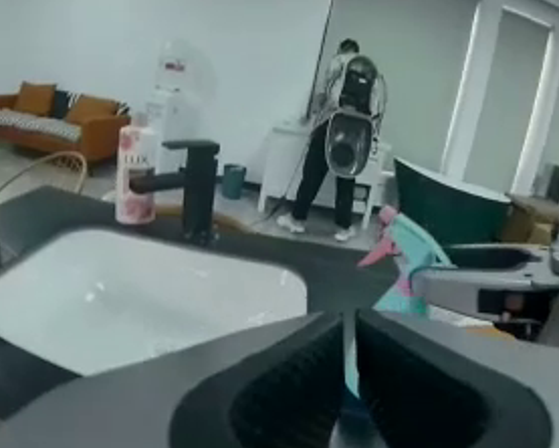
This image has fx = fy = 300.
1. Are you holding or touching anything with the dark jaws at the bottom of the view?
It's hard to tell, but a teal spray bottle is right by the jaws and they may be touching it.
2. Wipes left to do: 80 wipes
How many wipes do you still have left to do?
I have 80 wipes left to do.
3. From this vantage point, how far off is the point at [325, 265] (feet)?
1.9
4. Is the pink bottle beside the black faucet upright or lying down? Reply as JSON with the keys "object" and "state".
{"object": "pink bottle", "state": "upright"}
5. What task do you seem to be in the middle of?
I seem to be handling a spray bottle at a sink counter, probably to clean there.
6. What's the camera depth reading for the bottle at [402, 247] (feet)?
0.8
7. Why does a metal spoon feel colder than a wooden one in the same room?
Metal conducts heat away from your hand faster than wood does, so it feels colder.
